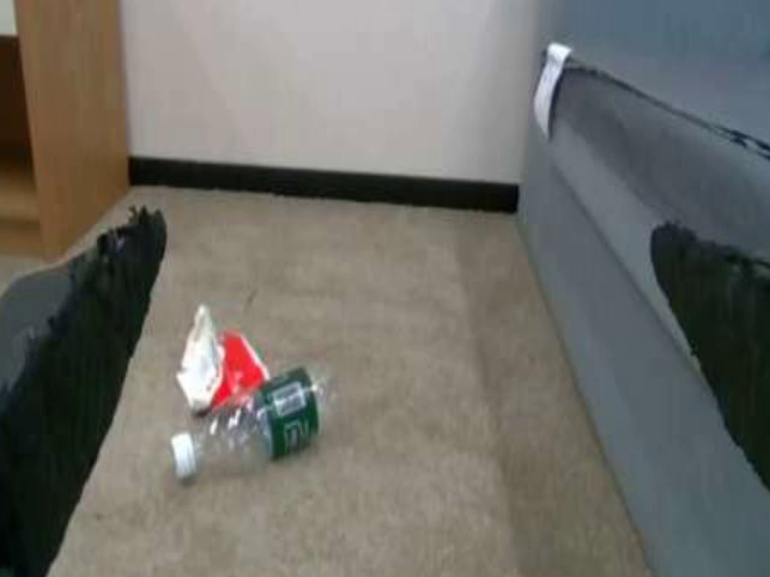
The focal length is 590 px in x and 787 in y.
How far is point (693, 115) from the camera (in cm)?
48.6
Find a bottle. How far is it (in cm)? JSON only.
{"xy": [261, 426], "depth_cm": 60.8}
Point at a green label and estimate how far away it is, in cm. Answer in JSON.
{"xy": [290, 399], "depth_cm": 61.6}
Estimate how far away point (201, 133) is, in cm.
123.8
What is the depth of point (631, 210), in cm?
56.2
